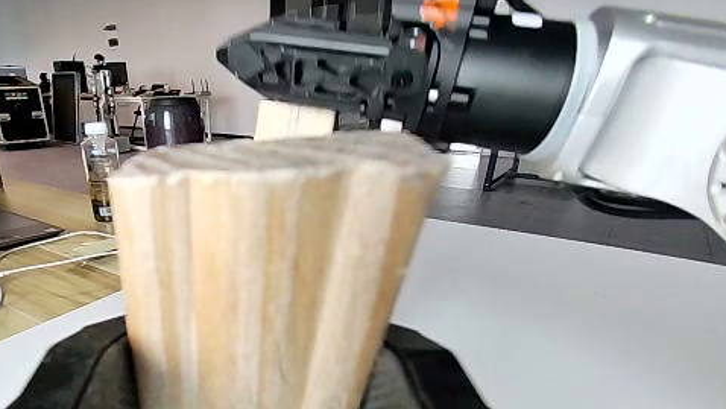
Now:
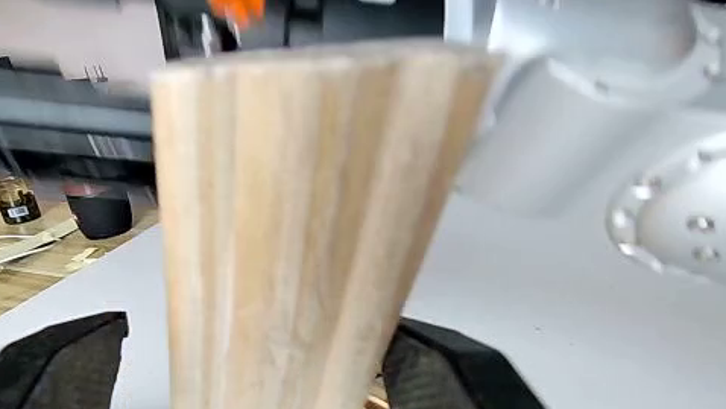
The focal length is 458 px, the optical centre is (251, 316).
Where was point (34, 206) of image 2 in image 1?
hidden
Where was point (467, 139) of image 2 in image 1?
moved
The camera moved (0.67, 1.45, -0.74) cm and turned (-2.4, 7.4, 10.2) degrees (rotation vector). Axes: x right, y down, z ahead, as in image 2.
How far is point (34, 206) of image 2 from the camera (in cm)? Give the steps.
Match in image 1: hidden, so can't triangulate
Depth by eye ~ 83.7 cm
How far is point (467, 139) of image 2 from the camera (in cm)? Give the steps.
Match in image 1: it moved, so can't triangulate
Depth by eye ~ 6.3 cm
